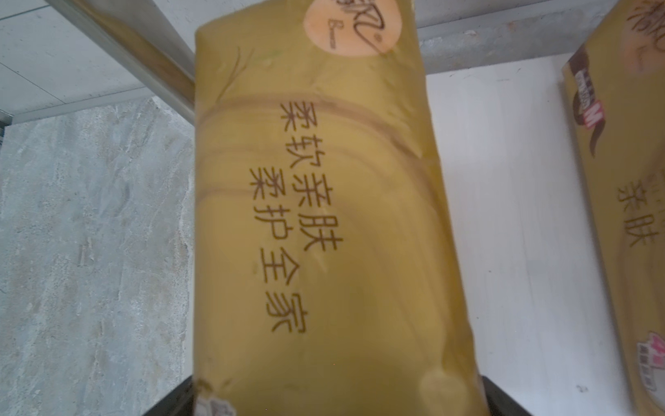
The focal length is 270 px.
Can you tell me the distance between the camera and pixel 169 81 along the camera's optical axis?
0.124m

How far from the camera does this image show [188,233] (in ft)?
0.785

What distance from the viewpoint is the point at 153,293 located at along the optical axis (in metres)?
0.231

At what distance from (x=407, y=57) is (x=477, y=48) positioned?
0.206 m

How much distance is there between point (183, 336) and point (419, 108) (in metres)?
0.232

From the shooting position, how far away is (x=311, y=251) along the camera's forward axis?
0.228ft

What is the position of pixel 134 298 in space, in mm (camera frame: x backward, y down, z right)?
(-234, 72, -168)

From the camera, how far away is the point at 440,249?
0.069 m

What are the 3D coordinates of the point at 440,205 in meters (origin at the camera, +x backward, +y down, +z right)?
(-0.074, 0.000, 0.030)

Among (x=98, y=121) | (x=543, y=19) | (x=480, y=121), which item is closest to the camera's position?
(x=480, y=121)

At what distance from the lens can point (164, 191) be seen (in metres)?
0.255

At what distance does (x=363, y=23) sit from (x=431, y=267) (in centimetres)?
6.9

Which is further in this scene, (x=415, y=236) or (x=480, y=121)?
(x=480, y=121)

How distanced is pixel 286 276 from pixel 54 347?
0.302 metres

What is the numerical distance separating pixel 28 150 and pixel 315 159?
1.290ft

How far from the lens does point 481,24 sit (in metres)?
0.246

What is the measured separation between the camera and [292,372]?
6.2 cm

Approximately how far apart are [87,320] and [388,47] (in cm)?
30.8

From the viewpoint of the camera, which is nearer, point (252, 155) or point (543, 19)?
point (252, 155)

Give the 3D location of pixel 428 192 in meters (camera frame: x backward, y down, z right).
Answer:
(-0.073, -0.004, 0.026)

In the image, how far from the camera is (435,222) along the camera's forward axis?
2.81 inches

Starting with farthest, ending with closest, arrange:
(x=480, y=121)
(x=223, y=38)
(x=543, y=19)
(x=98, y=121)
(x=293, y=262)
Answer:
(x=98, y=121)
(x=543, y=19)
(x=480, y=121)
(x=223, y=38)
(x=293, y=262)

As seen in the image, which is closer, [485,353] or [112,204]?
[485,353]
